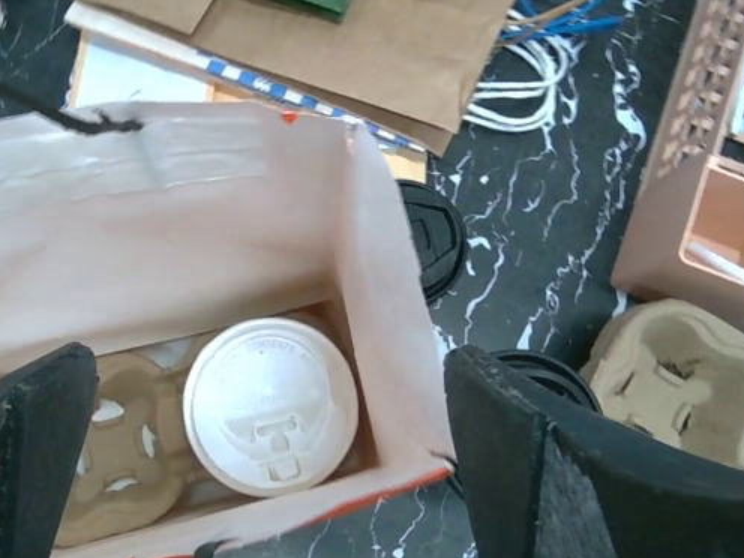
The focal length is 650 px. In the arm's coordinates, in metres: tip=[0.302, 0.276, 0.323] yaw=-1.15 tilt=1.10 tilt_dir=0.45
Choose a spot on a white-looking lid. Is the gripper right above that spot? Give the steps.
White-looking lid: pixel (269, 389)
Going straight down, the gripper lands at: (295, 397)
Gap right in the image ~ -0.013 m
Gap up in the image ~ 0.003 m
Image right, in the arm's axes = (cos(yaw), sin(yaw)) = (cos(-1.15), sin(-1.15)) = (0.408, -0.913)
Image up, in the arm's axes = (-sin(yaw), cos(yaw)) = (0.913, 0.408)
Move = gap right * image right + gap up * image up = -0.013 * (0.408, -0.913) + 0.003 * (0.913, 0.408) = (-0.003, 0.013) m
Target = tip + move = (0.302, 0.276) + (-0.003, 0.013) = (0.299, 0.289) m
Length of the move = sqrt((-0.003)**2 + 0.013**2) = 0.013 m
Lined up (within 0.02 m)? 0.013 < 0.02, so yes
